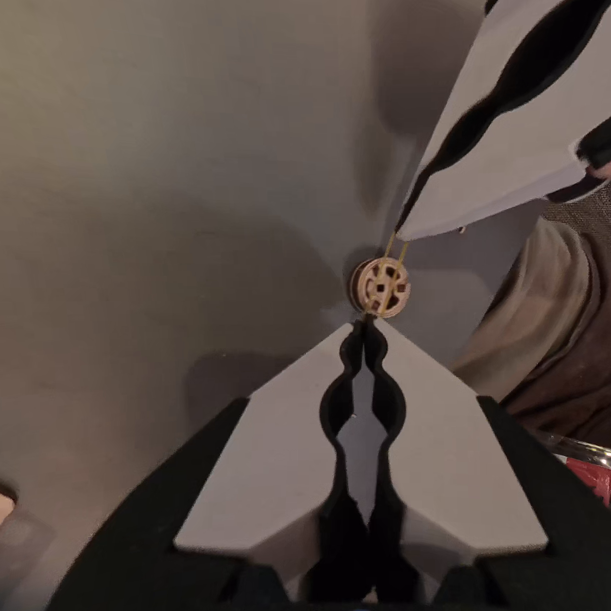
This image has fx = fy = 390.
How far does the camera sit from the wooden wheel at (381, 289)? approximately 16.1 centimeters
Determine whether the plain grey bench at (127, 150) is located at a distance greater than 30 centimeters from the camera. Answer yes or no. no
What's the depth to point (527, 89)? approximately 12.1 centimeters
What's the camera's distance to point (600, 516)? approximately 5.6 centimeters
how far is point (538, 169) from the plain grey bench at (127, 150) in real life approximately 12.3 centimeters
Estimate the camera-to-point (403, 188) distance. approximately 17.3 centimeters
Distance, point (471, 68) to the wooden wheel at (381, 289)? approximately 7.7 centimeters
